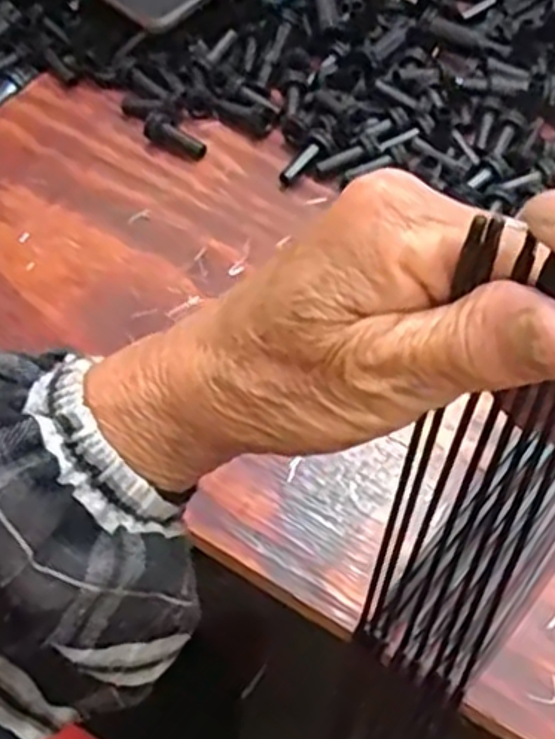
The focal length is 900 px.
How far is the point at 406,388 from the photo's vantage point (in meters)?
0.22

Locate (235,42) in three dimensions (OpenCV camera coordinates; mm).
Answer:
(-27, -216, 615)

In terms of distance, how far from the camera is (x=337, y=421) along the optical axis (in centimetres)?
23.0

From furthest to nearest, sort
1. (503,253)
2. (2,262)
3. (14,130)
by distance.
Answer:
(14,130) > (2,262) > (503,253)

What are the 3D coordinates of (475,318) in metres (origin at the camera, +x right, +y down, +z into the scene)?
(0.045, -0.011, 0.206)

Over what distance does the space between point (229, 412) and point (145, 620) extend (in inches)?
2.98

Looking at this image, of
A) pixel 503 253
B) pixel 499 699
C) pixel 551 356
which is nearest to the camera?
pixel 551 356

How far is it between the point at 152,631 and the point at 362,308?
0.12m

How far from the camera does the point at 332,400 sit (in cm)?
22.7

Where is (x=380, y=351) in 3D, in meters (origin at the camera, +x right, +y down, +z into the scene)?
(0.025, -0.004, 0.219)

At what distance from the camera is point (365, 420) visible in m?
0.23

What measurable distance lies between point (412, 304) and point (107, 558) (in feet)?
0.35

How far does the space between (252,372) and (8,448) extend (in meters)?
0.07

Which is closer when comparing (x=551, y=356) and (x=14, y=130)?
(x=551, y=356)

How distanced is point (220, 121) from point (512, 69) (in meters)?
0.18

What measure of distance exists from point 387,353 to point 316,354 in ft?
0.06

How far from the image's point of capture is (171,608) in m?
0.27

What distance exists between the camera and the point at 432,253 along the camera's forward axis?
21.7 centimetres

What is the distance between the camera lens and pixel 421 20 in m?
0.61

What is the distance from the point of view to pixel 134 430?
0.25m

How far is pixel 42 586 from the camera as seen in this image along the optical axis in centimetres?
23.6

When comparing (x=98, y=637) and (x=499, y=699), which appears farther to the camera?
(x=499, y=699)

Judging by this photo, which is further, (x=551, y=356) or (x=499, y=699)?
(x=499, y=699)
